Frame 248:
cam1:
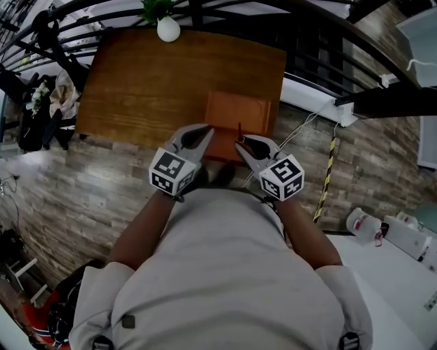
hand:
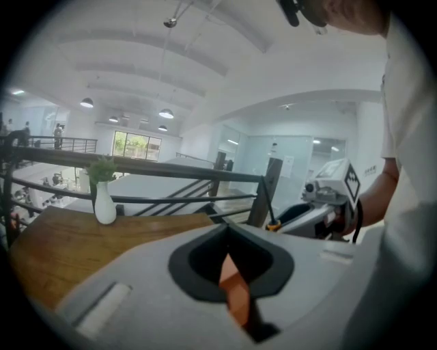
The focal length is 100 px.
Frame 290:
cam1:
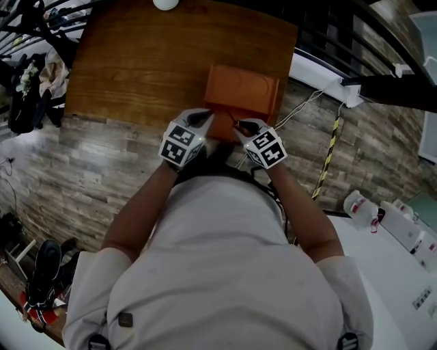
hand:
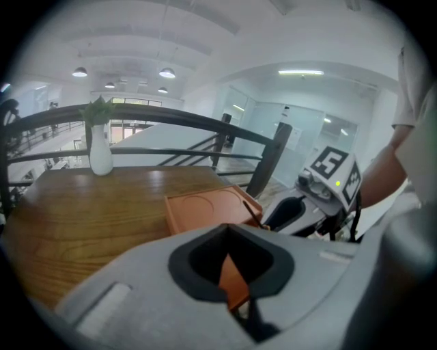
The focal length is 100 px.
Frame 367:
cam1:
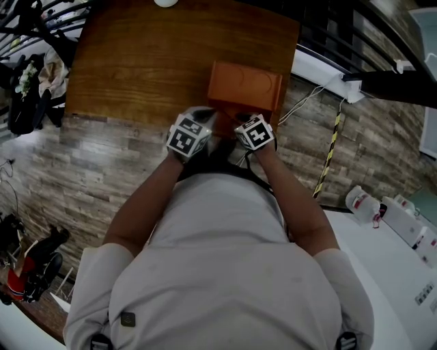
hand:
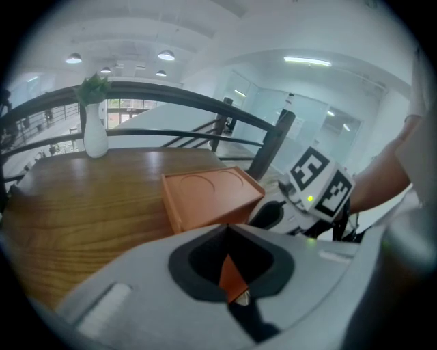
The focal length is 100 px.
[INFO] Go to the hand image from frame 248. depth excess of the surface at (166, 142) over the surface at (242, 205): 2.90 m
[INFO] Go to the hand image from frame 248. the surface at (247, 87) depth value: 1.80 m
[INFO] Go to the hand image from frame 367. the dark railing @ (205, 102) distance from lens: 0.51 m
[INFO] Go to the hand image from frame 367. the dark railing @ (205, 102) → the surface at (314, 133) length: 3.28 m
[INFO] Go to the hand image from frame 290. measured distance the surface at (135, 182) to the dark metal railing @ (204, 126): 0.47 m
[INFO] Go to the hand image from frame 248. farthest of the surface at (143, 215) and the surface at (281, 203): The surface at (281, 203)
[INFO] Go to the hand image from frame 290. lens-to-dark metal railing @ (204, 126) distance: 0.59 m
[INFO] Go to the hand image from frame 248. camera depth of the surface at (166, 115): 3.17 m
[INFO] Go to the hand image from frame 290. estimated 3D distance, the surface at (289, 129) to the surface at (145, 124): 8.04 m
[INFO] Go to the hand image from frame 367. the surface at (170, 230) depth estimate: 0.19 m
